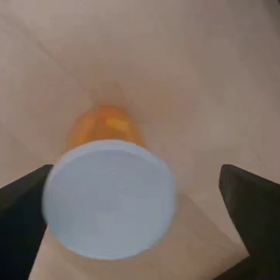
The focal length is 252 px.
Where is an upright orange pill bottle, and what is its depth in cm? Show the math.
Location: (110, 194)
Endpoints: (51, 230), (153, 155)
Size in the image = sqrt((153 - 51)^2 + (230 - 155)^2) = 127 px
Physical size: about 4.2 cm
Distance from the camera = focal length * physical size / size in the image = 252 * 4.2 / 127 = 8.3 cm
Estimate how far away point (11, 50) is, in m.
0.127
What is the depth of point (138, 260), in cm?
17.6
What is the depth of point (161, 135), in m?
0.145
